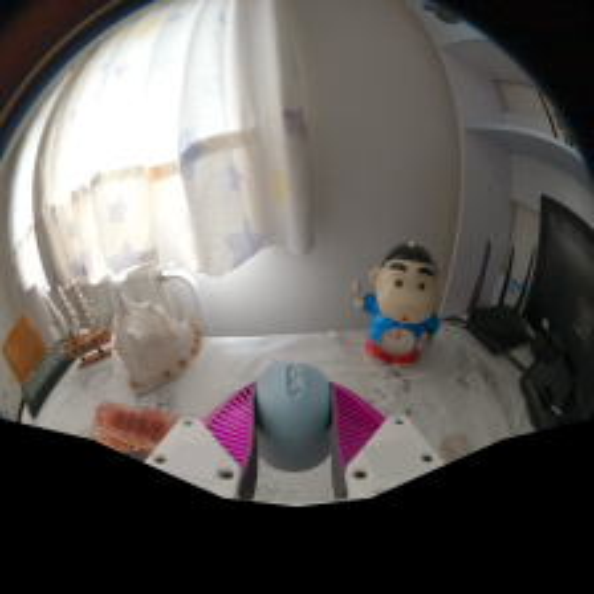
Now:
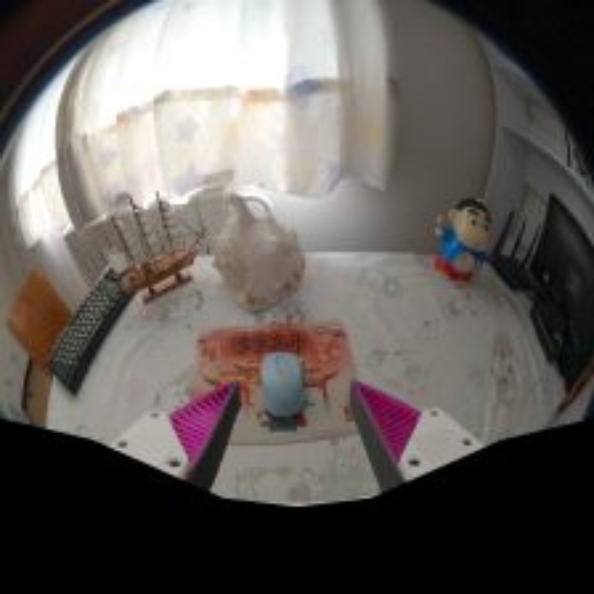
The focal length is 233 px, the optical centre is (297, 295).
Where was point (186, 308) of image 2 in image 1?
[98, 380]
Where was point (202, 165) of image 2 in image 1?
[137, 243]
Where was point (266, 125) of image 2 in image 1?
[169, 202]
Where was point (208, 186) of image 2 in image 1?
[144, 263]
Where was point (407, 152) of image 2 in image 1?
[338, 201]
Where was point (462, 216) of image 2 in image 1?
[384, 275]
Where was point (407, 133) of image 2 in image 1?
[334, 177]
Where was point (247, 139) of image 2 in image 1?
[158, 218]
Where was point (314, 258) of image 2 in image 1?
[211, 344]
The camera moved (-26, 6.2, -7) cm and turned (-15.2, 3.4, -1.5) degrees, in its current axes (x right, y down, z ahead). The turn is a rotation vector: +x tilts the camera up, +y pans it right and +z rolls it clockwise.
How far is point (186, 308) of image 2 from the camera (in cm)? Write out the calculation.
Match in image 1: (98, 380)
Lens distortion: too large to triangulate
Depth ≈ 42.7 cm
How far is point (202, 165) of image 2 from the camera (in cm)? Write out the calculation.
Match in image 1: (137, 243)
Lens distortion: too large to triangulate
Depth ≈ 57.4 cm
